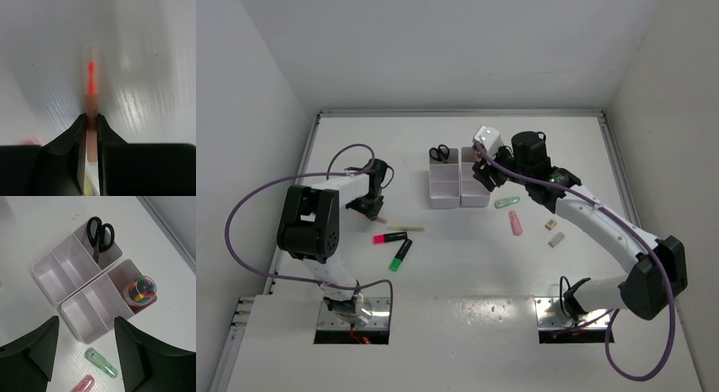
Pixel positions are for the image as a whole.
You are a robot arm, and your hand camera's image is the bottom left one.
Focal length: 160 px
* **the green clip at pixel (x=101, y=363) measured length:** 89 mm
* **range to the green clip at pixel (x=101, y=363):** 355 mm
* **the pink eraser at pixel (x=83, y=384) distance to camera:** 342 mm
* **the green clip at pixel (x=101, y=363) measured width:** 25 mm
